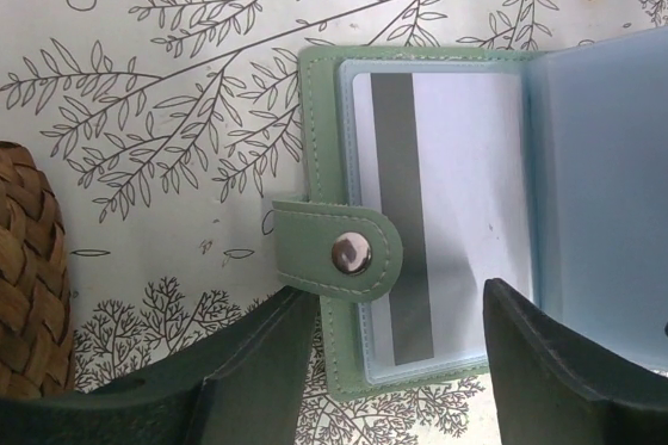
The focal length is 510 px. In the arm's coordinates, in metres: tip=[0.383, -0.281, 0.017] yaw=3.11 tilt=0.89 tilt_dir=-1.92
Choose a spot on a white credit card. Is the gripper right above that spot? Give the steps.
White credit card: pixel (449, 193)
Where the gripper would land: (399, 286)
Error right in the image ≈ 0.015 m
Error up in the image ≈ 0.027 m
Image right, in the arm's axes = (cos(yaw), sin(yaw)) = (cos(3.11), sin(3.11)) = (-1.000, 0.032)
Image up, in the arm's axes = (-sin(yaw), cos(yaw)) = (-0.032, -1.000)
Move = error right × image right + error up × image up = 0.015 × (-1.000, 0.032) + 0.027 × (-0.032, -1.000) = (-0.016, -0.027) m
New position = tip + move = (0.383, -0.281) + (-0.016, -0.027) = (0.367, -0.308) m
Length of the move = √((-0.016)² + (-0.027)²) = 0.031 m
Lined up (within 0.02 m)? 0.031 ≥ 0.02, so no
